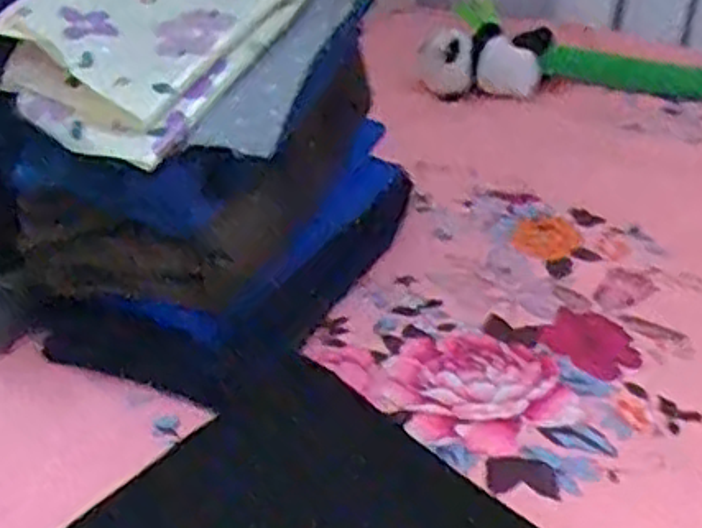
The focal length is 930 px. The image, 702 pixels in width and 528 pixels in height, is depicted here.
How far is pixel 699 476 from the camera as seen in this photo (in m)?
0.593

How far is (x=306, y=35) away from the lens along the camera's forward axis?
25.65 inches

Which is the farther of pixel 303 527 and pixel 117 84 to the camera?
pixel 117 84

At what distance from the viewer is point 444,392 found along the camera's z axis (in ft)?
2.092

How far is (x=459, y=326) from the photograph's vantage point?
70.4cm

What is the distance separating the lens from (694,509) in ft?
1.873

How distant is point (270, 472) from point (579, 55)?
2.123 feet

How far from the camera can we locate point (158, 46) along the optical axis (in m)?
0.624

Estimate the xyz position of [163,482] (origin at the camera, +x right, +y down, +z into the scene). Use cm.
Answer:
(-11.0, 12.9, 53.6)

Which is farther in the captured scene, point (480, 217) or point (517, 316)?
point (480, 217)

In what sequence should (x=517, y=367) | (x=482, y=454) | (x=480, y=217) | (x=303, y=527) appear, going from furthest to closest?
(x=480, y=217) > (x=517, y=367) > (x=482, y=454) > (x=303, y=527)

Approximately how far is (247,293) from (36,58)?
226 mm

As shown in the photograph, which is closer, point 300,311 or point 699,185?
point 300,311

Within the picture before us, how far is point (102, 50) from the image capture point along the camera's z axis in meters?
0.611

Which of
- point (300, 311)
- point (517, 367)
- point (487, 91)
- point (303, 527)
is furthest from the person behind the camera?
point (487, 91)

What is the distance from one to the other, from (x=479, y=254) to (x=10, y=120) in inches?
15.35

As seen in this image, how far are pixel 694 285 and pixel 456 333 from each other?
0.660ft

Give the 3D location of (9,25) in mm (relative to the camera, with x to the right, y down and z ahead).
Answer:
(-237, -165, 636)

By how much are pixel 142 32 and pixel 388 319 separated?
0.271 meters

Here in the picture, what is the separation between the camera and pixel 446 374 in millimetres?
654

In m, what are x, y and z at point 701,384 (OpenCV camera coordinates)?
(0.244, 0.084, 0.669)

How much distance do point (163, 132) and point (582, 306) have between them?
0.353m

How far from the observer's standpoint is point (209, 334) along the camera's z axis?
711 millimetres
